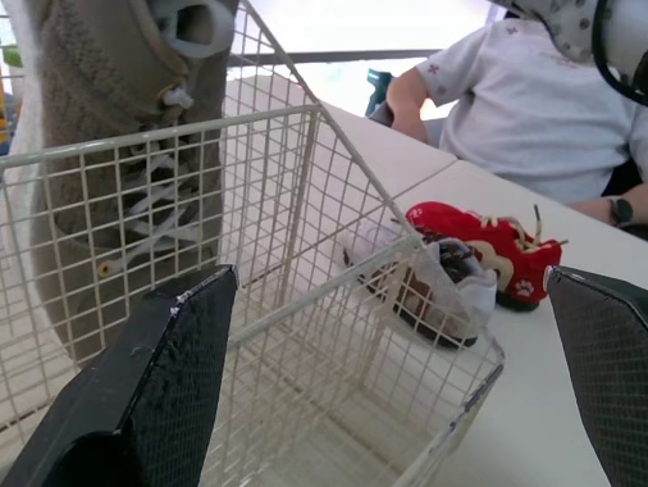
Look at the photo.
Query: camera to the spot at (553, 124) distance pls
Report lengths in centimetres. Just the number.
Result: 89.6
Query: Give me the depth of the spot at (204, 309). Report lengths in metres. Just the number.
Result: 0.084
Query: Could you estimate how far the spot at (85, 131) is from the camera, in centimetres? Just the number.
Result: 18.1
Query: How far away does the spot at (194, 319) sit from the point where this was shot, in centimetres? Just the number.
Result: 7.9
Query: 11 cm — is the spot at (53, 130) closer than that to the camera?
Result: No.
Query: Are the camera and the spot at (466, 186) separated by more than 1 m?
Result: No.
